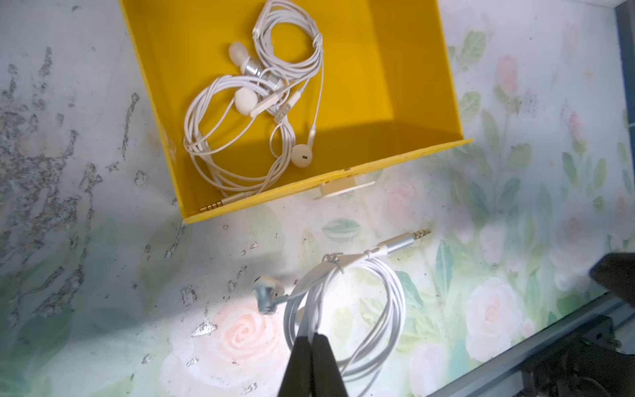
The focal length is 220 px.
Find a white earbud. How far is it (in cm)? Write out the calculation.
Pixel: (245, 98)
Opposite edges: (237, 110), (251, 90)
Size in the image = √((251 − 237)² + (110 − 90)²) = 24 px
Real size ≈ 1.6 cm
Depth = focal length × real size / size in the image = 220 × 1.6 / 24 = 14.7 cm
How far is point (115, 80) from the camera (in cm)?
13.9
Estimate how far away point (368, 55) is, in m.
0.198
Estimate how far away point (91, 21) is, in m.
0.136
